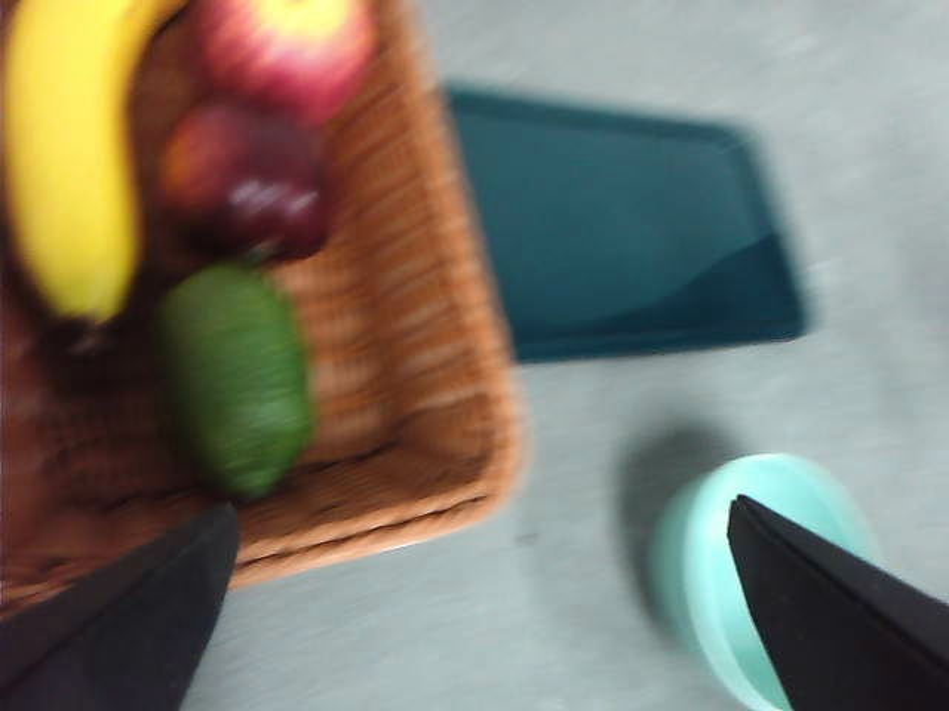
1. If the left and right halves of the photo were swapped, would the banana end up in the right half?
yes
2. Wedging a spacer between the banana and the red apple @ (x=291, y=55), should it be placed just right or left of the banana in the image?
right
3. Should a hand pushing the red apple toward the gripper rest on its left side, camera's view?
yes
